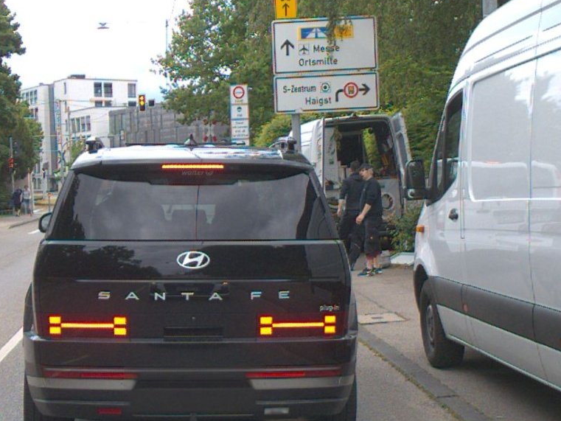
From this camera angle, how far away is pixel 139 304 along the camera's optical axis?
6001mm

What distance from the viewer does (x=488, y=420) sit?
774 centimetres

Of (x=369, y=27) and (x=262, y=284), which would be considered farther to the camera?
(x=369, y=27)

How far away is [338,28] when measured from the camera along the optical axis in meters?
22.9

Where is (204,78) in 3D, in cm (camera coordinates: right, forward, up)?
(-398, 6211, 660)

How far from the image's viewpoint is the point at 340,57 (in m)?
22.9

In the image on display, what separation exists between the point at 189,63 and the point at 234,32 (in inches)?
197

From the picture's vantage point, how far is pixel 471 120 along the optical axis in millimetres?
8418

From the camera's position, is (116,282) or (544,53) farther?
(544,53)

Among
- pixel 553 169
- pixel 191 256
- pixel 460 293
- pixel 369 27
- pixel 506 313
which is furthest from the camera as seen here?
pixel 369 27

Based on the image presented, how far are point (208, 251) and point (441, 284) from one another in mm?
3646

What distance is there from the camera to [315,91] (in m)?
23.0

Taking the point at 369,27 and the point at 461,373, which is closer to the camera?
the point at 461,373

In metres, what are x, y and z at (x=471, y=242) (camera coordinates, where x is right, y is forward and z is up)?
(1.33, 8.44, -0.21)

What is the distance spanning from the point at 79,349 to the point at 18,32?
2174 inches

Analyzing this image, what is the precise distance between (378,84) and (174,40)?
40.2m

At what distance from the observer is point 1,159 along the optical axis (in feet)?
199

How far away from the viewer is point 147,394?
597 cm

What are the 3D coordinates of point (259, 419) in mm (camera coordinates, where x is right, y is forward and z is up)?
(-107, 6044, -1005)

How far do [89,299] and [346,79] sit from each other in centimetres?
1739

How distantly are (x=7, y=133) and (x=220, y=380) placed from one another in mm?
66272

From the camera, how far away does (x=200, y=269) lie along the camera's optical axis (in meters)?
5.94

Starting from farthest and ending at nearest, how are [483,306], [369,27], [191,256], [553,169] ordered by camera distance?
1. [369,27]
2. [483,306]
3. [553,169]
4. [191,256]
